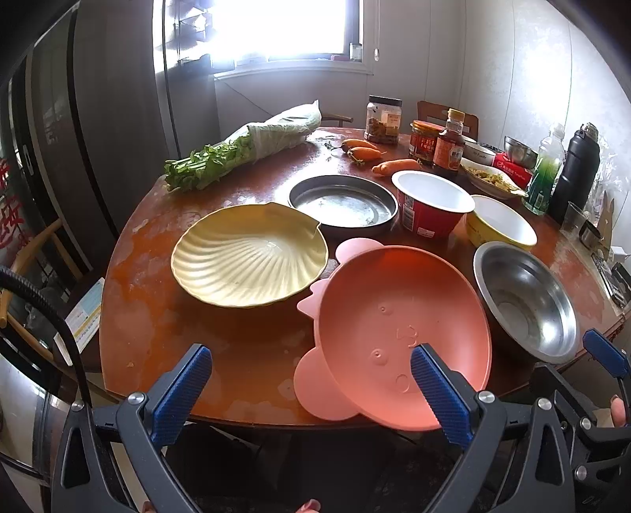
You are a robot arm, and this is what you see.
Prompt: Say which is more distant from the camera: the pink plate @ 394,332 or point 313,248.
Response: Point 313,248

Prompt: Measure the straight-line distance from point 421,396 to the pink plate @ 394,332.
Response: 5.6 cm

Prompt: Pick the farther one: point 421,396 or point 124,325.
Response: Point 124,325

